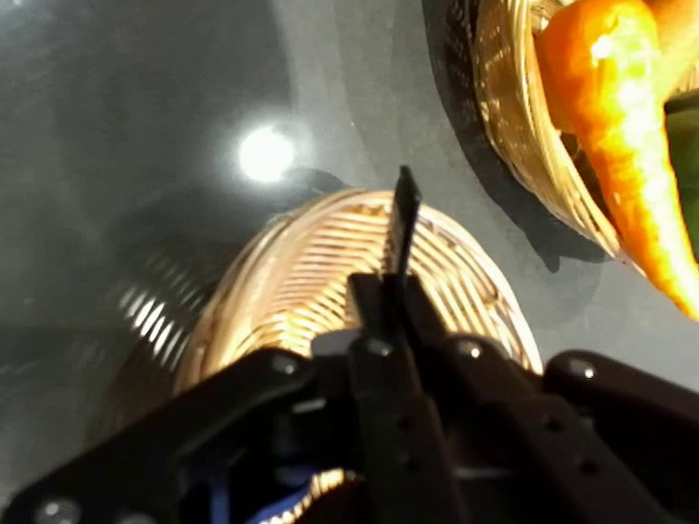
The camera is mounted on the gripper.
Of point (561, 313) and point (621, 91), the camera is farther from point (561, 313).
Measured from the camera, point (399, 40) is 31.3 cm away.
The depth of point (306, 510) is 9.1 cm.
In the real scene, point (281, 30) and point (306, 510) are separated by 22.0 cm, point to point.
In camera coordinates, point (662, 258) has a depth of 28.6 cm.
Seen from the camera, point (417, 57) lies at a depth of 32.0 cm.
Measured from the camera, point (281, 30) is 27.0 cm away.
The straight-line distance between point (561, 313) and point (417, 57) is 16.2 cm.
